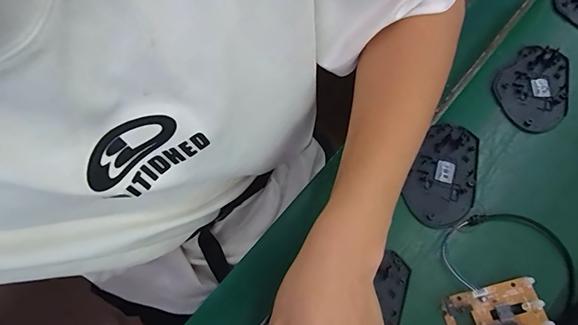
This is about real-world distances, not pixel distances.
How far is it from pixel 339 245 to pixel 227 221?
21.1cm

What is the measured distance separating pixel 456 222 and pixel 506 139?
0.111m

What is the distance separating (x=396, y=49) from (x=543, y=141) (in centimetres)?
21.7

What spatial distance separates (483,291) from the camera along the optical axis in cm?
33.1

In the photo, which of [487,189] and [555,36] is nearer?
[487,189]

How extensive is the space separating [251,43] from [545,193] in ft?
1.067

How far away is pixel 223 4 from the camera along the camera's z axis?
20.6 centimetres

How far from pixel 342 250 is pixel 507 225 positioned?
0.190 m

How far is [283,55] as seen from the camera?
27.0 cm

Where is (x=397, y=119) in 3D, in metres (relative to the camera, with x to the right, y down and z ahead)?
(0.083, -0.033, 0.295)

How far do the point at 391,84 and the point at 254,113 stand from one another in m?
0.110

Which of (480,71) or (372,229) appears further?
(480,71)

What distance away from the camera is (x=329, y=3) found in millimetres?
277

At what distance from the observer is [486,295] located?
33.1cm

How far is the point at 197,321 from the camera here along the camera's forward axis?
1.158 feet

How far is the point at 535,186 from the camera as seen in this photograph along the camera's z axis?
381 millimetres

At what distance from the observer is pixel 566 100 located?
1.360 feet

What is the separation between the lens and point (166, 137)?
0.242 meters

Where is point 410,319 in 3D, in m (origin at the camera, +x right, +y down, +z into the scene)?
(0.105, 0.137, 0.337)

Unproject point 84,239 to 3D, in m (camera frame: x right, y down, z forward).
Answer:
(-0.144, 0.054, 0.275)

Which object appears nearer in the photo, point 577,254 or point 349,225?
point 349,225

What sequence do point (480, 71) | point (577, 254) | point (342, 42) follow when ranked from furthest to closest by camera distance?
point (480, 71), point (577, 254), point (342, 42)

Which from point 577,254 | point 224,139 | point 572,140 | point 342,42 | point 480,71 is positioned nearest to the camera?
point 224,139
